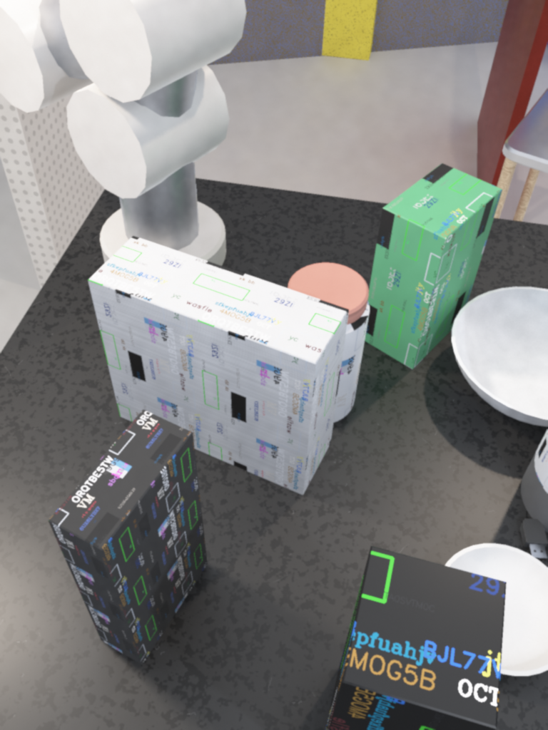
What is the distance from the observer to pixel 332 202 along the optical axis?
87.7cm

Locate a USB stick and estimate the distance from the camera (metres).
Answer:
(534, 538), 0.561 metres

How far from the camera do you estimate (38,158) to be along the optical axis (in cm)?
162.4

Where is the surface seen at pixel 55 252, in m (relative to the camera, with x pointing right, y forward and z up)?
(-0.563, 1.792, 0.289)

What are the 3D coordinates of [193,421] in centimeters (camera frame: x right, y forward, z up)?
(-6.9, 59.1, -4.8)

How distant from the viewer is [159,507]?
1.364 ft

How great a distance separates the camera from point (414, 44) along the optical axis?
2.961 m

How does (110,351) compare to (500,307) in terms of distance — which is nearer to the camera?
(110,351)

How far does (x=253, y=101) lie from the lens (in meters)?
2.640

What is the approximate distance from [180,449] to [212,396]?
0.142 meters

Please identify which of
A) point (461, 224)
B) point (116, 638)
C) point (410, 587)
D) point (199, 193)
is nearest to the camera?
point (410, 587)

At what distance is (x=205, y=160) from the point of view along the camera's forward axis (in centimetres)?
236.1

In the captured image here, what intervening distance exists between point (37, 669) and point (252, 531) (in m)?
0.186

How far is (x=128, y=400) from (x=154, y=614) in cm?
20.1

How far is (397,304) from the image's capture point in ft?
2.139

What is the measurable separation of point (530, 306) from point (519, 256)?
0.130 meters

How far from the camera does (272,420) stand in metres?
0.536

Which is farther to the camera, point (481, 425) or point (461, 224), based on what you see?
point (481, 425)
